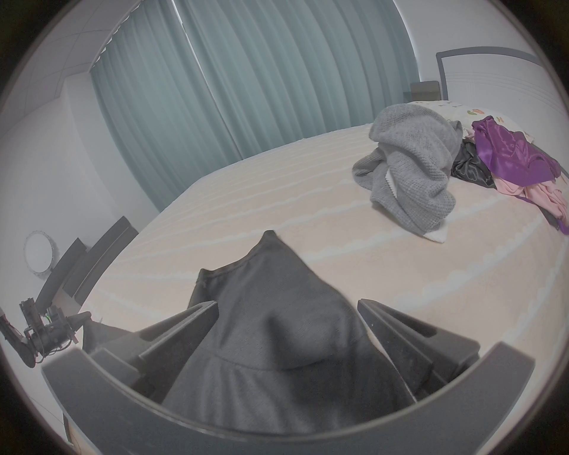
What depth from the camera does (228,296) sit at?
155 millimetres

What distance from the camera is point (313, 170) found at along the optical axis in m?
0.39

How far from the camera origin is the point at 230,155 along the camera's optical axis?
1.34m

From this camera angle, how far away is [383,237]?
157 millimetres

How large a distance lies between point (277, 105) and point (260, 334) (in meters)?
1.39

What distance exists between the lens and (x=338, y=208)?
22.8cm

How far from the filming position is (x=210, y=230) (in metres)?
0.32

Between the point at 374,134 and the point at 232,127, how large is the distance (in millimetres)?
1339

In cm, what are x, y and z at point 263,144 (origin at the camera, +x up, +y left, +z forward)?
(72.7, 18.0, 123.9)

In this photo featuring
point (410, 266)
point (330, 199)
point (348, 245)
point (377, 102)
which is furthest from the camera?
point (377, 102)

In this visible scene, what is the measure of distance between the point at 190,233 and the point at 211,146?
4.326 feet

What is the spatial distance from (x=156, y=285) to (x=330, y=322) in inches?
12.52

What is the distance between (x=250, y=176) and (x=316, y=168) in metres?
0.26

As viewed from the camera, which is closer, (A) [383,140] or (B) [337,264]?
(B) [337,264]

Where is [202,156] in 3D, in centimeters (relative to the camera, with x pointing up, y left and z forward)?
(72.0, 83.6, 137.7)

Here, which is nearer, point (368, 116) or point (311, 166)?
point (311, 166)

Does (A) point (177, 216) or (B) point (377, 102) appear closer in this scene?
(A) point (177, 216)

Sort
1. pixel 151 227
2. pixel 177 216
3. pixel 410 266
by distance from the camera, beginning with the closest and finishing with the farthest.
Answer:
pixel 410 266 < pixel 177 216 < pixel 151 227

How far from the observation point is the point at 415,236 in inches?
5.52

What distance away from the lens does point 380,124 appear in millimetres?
188

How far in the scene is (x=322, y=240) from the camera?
7.45 inches

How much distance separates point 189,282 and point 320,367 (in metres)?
0.22

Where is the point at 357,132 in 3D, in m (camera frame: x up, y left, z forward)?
(0.445, -0.346, 0.613)
